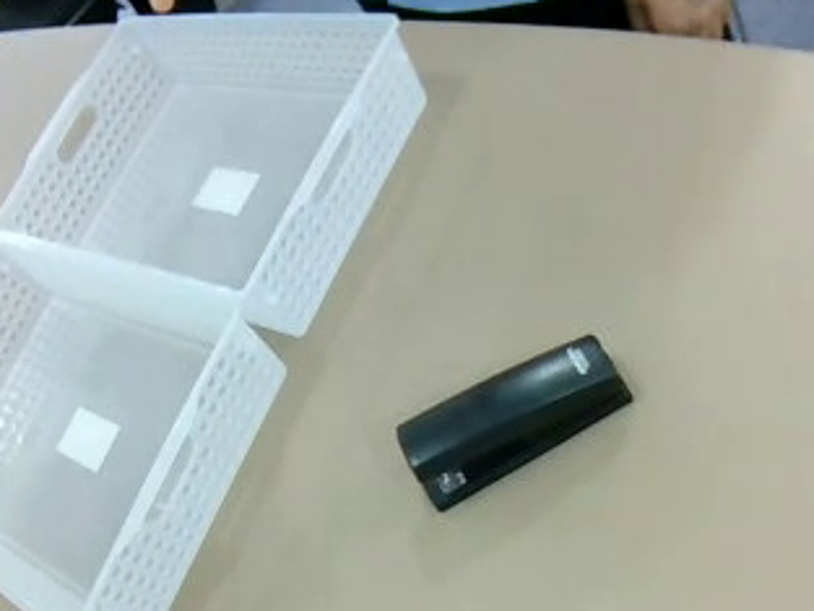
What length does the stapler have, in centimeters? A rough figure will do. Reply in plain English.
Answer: I'd put the stapler at 11 cm.
